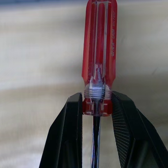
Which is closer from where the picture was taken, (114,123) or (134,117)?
(134,117)

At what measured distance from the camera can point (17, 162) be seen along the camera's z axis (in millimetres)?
127

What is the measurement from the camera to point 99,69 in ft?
0.315

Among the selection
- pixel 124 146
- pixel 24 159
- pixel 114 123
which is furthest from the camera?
pixel 24 159

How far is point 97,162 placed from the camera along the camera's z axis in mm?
92

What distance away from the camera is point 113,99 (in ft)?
0.303

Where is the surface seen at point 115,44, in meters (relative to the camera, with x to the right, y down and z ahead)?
(0.023, -0.029, 0.100)

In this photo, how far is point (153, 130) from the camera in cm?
6.4

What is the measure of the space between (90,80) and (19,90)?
0.091 m

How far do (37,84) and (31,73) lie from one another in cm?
1.5

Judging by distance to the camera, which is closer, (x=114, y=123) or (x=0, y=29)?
(x=114, y=123)

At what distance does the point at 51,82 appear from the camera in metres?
0.150

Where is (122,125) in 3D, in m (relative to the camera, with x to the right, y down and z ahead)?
(0.019, 0.021, 0.069)

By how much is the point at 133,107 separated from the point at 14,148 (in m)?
0.120

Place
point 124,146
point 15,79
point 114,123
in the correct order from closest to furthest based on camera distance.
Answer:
point 124,146 → point 114,123 → point 15,79

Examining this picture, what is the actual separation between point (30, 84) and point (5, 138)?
5.8 cm

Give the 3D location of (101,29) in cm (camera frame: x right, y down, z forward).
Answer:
(1.3, -3.9, 9.9)

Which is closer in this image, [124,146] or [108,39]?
[124,146]

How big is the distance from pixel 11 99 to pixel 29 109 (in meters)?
0.023

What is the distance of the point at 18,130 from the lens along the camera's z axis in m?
0.135

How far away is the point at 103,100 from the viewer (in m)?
0.092

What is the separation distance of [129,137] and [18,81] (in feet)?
0.431

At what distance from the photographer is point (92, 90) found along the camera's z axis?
9.4 cm
